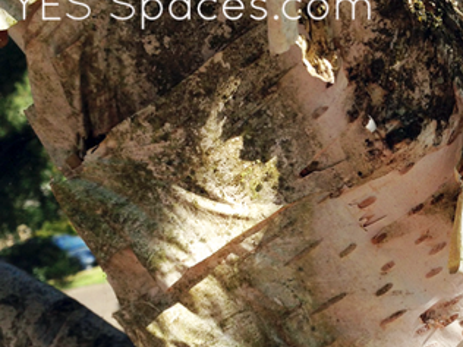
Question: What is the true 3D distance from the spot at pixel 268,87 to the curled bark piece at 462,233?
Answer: 0.067 meters

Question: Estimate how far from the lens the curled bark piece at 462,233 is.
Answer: 0.248 meters

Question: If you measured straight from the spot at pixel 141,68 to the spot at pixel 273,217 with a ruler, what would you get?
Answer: 0.058 meters

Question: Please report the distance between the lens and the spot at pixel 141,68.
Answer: 0.260 meters

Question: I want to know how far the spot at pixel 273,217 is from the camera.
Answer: 0.256 meters

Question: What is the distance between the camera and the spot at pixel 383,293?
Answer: 0.261 meters

